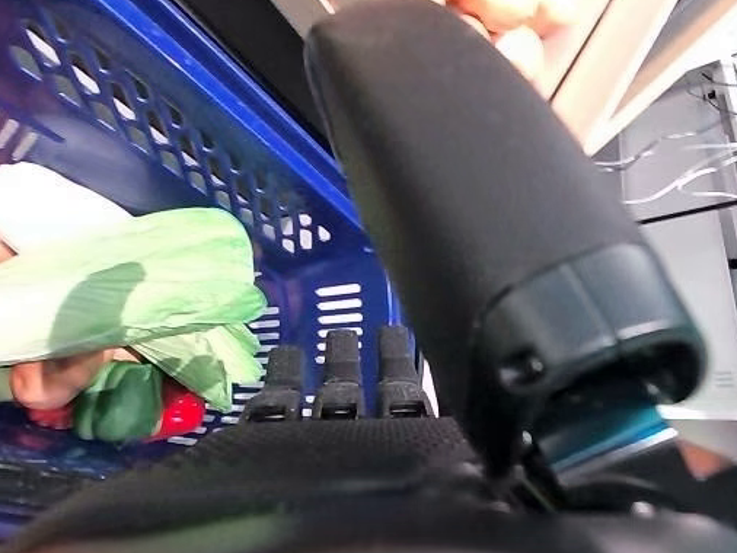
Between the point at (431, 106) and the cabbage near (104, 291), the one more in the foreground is the point at (431, 106).
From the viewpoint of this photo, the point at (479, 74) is 7 centimeters away.
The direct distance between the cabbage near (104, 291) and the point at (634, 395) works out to 37 centimeters.
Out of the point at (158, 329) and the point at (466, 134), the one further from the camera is the point at (158, 329).
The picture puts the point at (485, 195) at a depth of 6 centimeters.
